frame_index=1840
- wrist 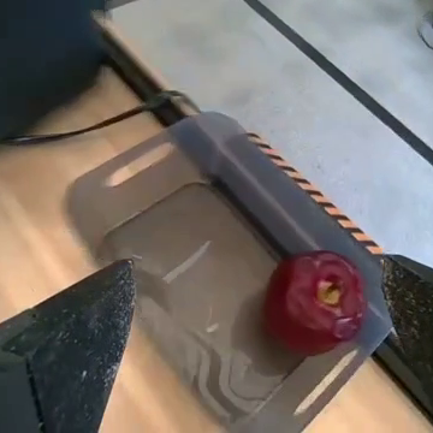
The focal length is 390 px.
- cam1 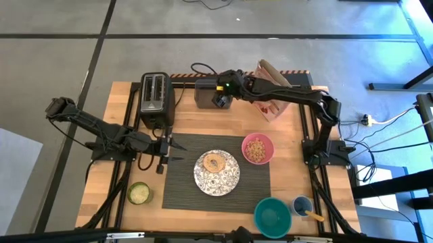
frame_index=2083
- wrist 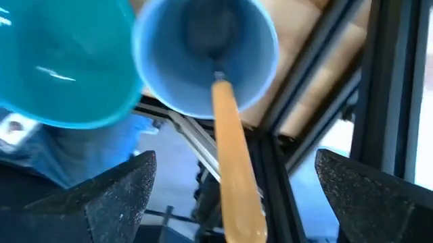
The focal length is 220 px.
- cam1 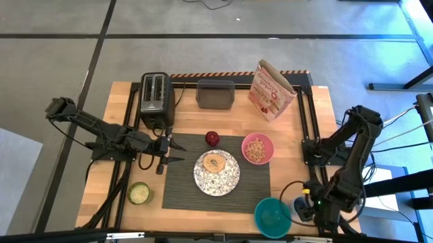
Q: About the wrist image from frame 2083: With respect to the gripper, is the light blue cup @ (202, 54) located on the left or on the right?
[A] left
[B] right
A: [A] left
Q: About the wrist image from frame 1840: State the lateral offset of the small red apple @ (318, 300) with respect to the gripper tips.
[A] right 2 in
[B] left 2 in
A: [A] right 2 in
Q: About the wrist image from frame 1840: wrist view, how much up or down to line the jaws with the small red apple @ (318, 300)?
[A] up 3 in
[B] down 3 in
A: [B] down 3 in
